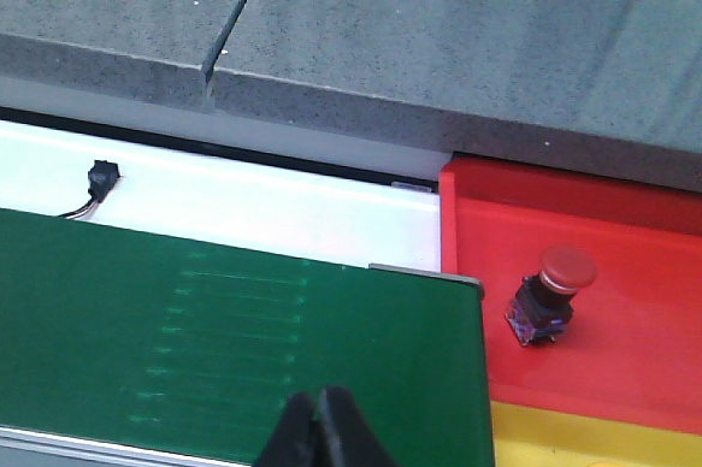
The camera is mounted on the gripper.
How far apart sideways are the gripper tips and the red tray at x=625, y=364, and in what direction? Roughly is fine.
Right: 23 cm
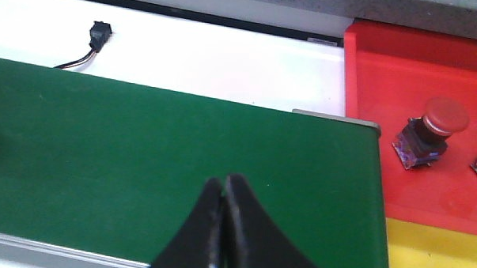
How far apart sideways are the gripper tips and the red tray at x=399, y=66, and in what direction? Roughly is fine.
Right: 22 cm
